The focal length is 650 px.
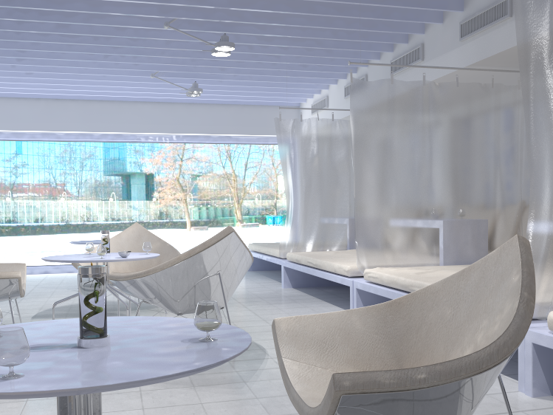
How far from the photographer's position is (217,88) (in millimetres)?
8771

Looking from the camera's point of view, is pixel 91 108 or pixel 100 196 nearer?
pixel 91 108

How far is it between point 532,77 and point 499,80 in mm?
3134

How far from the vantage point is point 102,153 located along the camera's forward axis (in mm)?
11174

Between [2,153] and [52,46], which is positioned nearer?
[52,46]

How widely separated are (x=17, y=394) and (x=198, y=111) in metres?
8.85

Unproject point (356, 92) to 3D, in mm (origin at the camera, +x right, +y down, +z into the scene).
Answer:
(619, -879, 5047)

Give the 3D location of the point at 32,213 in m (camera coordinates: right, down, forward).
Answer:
(-4.00, 0.11, 10.91)

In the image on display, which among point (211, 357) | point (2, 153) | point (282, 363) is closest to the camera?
point (211, 357)

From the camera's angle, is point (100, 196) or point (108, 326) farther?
point (100, 196)

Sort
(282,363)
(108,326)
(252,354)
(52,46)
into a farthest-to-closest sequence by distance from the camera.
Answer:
1. (52,46)
2. (252,354)
3. (282,363)
4. (108,326)

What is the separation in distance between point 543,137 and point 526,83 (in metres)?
0.26

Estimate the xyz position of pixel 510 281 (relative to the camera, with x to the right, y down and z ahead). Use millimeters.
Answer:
(679, 215, 1871)

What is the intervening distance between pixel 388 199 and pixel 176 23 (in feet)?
8.07

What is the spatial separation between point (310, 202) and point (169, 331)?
5.62 m

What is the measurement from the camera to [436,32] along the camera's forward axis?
583 centimetres

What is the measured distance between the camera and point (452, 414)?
1627 mm

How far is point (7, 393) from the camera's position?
114 centimetres

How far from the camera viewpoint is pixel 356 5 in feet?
18.1

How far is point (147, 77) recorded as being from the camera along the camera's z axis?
821cm

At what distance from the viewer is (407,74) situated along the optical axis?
6422mm

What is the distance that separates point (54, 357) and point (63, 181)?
10.1 metres

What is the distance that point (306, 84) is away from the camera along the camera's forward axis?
870 cm
